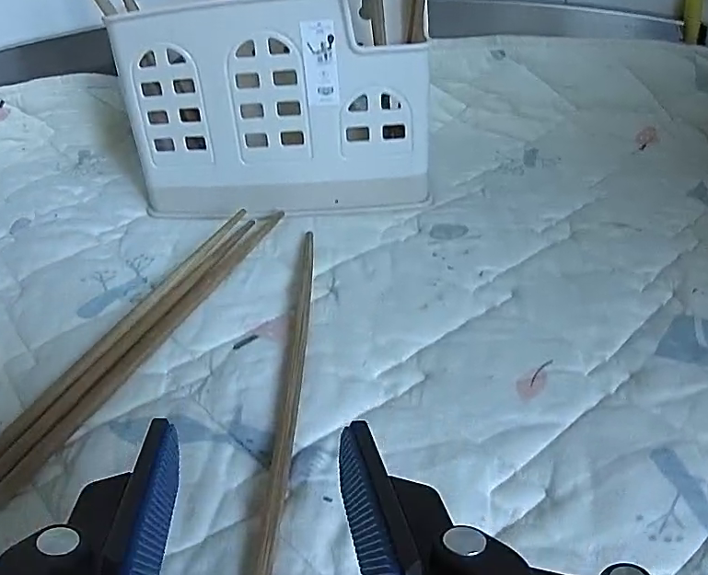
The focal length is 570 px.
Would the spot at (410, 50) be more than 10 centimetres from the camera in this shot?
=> Yes.
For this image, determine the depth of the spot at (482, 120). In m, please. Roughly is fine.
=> About 0.46 metres.
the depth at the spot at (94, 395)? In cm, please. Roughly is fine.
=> About 24 centimetres.
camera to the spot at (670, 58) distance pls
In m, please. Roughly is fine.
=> About 0.40 metres.
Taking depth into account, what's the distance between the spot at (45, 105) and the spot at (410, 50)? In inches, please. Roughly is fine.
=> About 15 inches.
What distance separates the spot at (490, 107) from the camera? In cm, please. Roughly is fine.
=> About 45 centimetres.
